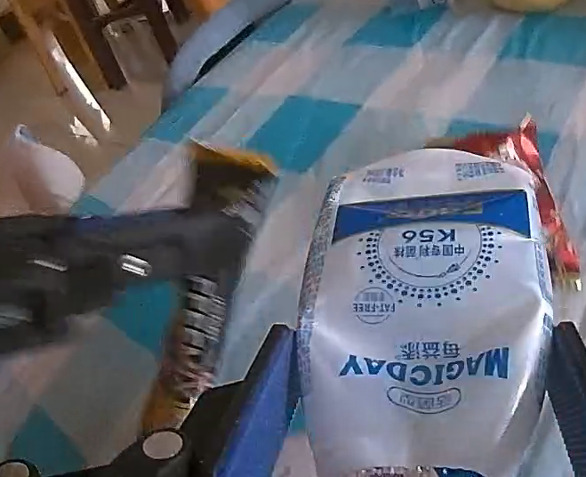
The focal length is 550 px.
Input: Depth estimate for the crushed bottle at (425, 322), please. Round it.
Output: 0.11 metres
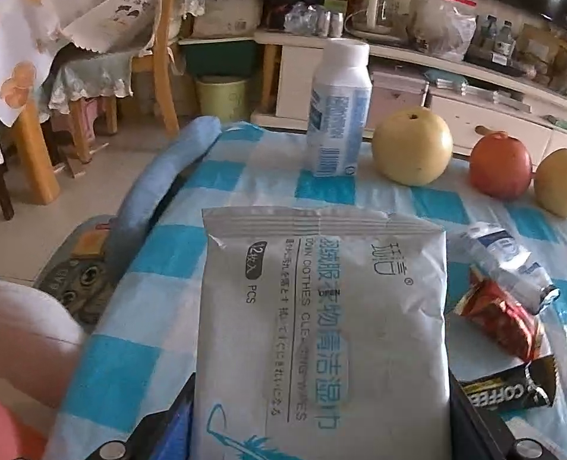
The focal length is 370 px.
Input: Depth estimate for the grey wipes pack at (326, 370), please. Round it.
Output: 0.10 metres
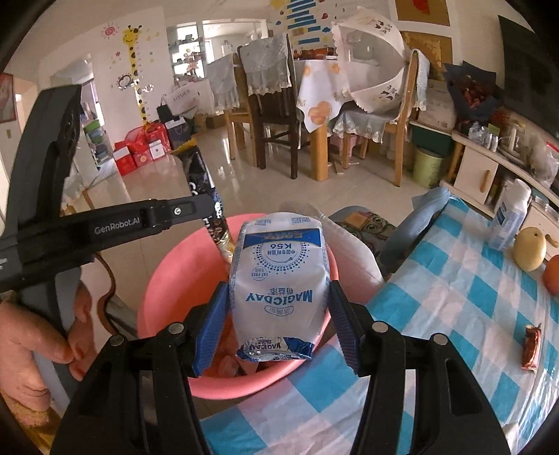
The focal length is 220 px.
Input: Depth estimate for the white-and-blue milk pouch at (280, 284), please. Round it.
Output: 0.11 metres
